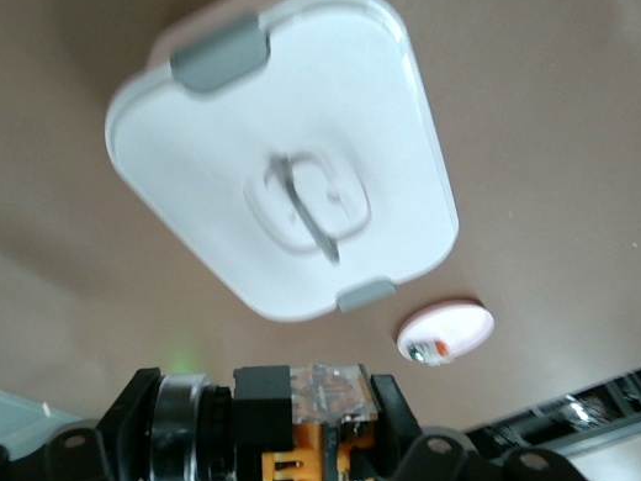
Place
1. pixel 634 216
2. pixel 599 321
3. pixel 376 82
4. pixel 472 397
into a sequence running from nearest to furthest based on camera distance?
pixel 376 82 < pixel 634 216 < pixel 599 321 < pixel 472 397

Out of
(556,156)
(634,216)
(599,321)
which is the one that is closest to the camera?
(556,156)

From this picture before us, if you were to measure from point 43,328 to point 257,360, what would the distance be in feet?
1.212

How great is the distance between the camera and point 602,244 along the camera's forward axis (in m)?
0.829

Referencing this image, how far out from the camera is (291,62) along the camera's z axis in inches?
12.46

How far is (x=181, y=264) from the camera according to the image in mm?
669

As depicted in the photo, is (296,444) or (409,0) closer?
(296,444)

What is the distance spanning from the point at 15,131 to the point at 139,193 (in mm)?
214

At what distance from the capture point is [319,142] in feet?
1.219

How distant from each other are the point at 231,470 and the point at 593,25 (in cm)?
57.7

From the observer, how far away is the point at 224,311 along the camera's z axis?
77.0 centimetres

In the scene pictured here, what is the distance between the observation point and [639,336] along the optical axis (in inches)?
44.64

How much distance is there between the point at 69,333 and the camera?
0.739 meters

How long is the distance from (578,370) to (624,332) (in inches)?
6.71

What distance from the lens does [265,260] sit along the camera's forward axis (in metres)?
0.459

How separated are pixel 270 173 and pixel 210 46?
0.376ft

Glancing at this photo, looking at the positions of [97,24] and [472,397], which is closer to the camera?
[97,24]

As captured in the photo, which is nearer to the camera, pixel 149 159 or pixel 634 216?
pixel 149 159

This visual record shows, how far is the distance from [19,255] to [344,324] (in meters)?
0.525

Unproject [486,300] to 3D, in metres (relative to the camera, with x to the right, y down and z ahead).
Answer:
(0.301, 0.109, 0.890)

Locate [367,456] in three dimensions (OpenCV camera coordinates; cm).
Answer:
(1.3, 6.0, 13.4)

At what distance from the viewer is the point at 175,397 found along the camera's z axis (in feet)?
0.443

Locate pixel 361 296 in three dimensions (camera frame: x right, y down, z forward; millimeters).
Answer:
(44, 61, 527)
